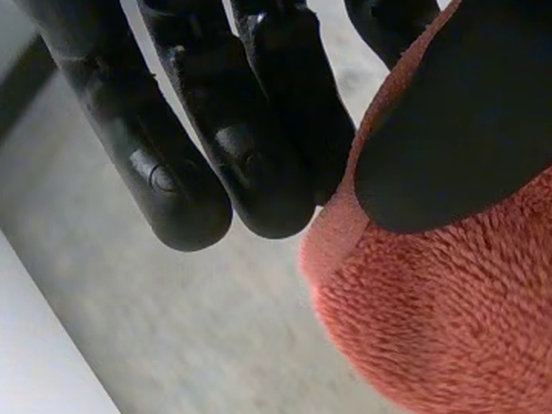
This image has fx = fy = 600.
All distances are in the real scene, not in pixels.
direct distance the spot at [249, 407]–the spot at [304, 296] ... 5.6 inches
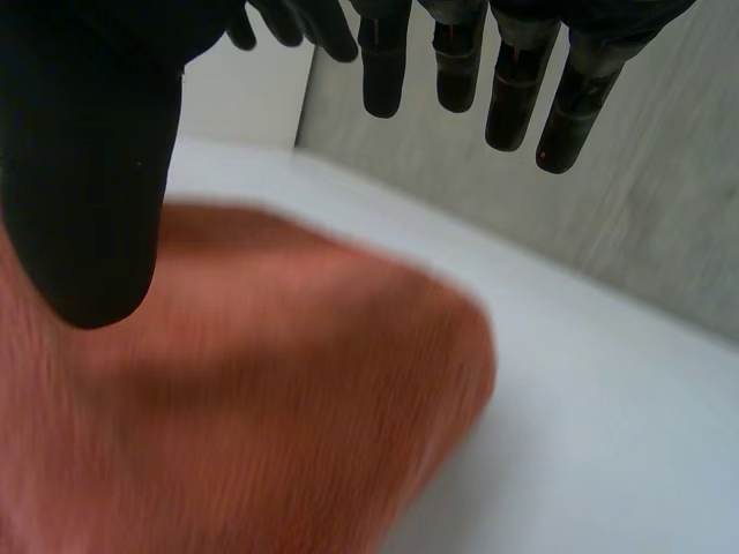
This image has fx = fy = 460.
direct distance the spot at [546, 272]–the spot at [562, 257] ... 2.1 inches
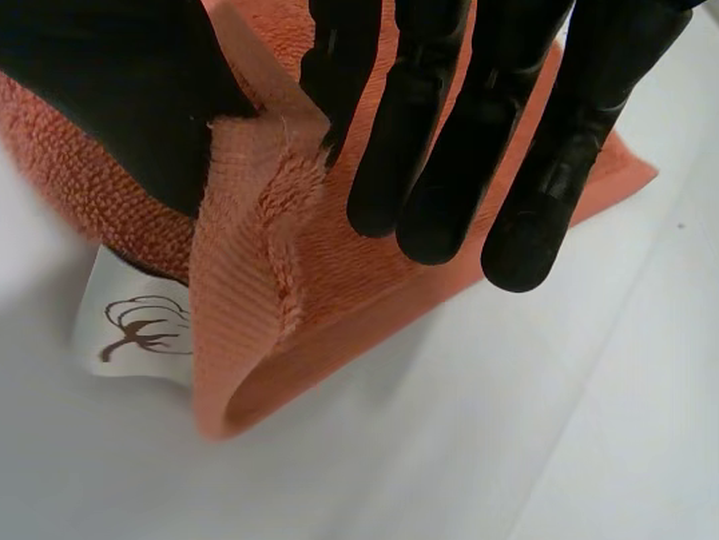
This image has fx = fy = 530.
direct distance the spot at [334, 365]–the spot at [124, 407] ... 2.6 inches
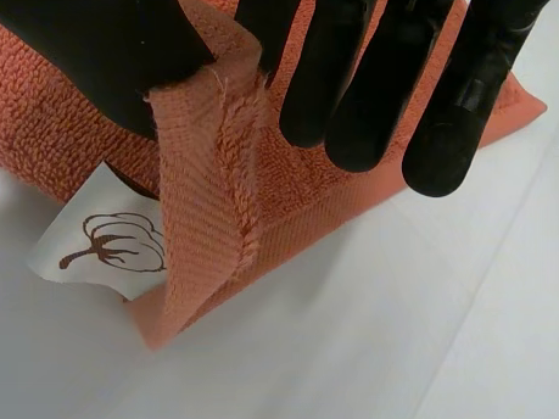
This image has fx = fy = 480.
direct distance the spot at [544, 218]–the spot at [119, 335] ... 10.1 inches
